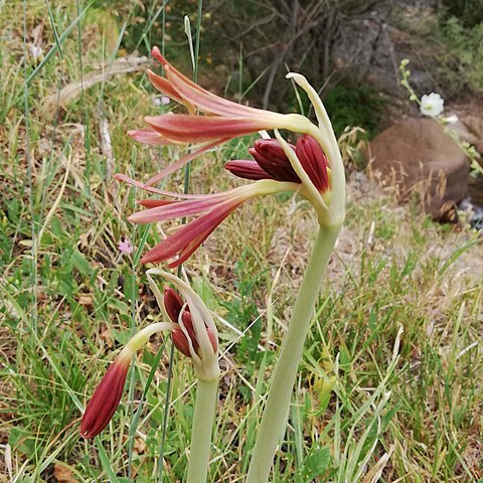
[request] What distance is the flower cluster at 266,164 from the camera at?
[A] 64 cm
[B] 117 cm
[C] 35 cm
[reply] A
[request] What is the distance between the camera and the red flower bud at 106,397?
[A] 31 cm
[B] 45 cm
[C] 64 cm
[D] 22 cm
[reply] C
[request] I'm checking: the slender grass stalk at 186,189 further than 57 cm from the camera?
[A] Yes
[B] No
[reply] A
